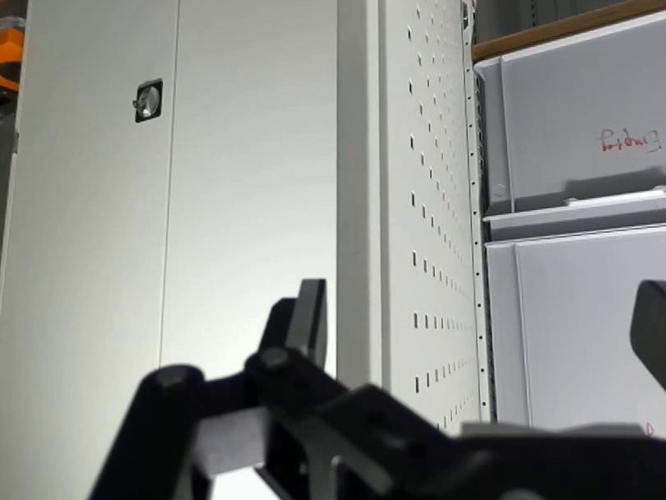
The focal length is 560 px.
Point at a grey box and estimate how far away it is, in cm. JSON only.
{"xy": [625, 109], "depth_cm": 81.9}
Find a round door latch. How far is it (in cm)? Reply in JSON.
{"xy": [150, 91], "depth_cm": 131.6}
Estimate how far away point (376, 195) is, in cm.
26.6
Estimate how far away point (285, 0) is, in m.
1.147
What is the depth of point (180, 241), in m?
1.196
